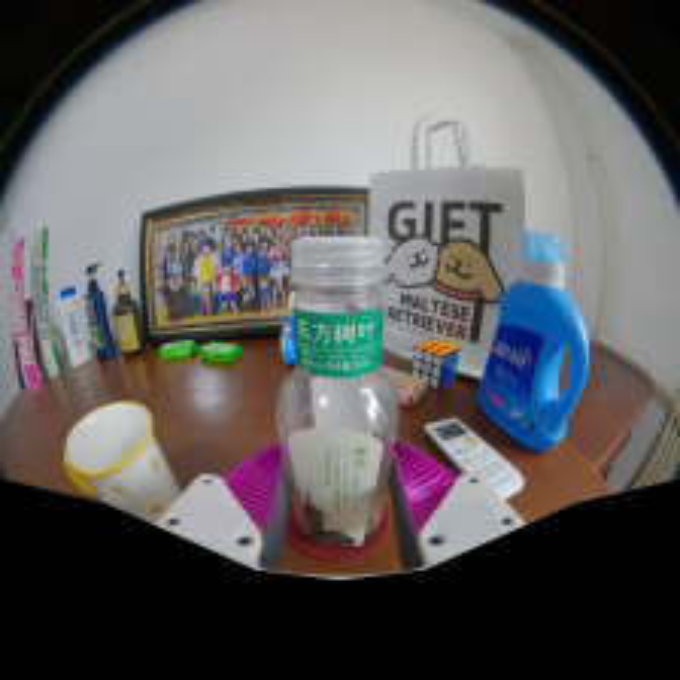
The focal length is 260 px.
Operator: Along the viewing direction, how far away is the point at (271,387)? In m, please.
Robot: 0.389m
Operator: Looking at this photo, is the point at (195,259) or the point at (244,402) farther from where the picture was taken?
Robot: the point at (195,259)
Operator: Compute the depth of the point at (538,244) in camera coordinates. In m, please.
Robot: 0.204m
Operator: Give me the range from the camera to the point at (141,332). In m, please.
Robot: 0.500m
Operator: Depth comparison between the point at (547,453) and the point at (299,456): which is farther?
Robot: the point at (547,453)
